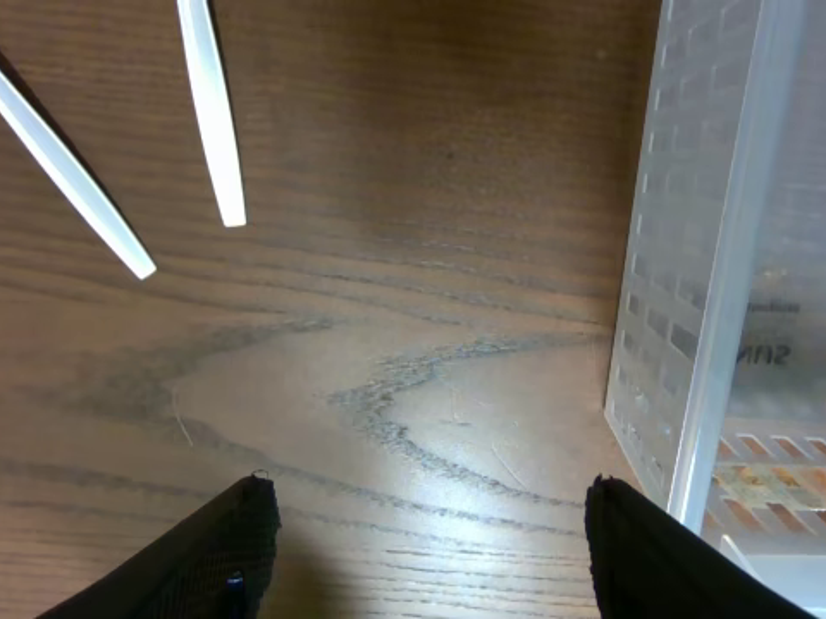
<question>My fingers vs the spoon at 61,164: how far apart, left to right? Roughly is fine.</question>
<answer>Left 5in</answer>
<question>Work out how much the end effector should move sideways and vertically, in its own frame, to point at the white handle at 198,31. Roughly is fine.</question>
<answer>Left 3in, up 3in</answer>
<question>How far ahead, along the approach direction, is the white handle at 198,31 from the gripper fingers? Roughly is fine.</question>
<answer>5in</answer>
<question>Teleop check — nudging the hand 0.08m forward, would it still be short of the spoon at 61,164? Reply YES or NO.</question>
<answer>YES</answer>
